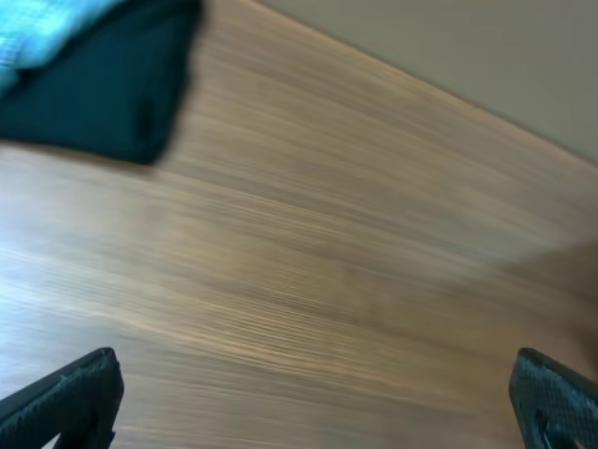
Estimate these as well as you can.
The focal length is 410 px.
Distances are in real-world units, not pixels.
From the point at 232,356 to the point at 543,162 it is 48.3 centimeters.
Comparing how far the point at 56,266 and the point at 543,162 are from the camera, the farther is the point at 543,162.
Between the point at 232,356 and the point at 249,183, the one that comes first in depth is the point at 232,356.
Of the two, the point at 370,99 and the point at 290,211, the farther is the point at 370,99.
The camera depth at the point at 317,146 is 40.9 centimeters.
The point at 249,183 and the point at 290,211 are 4.4 centimeters apart.
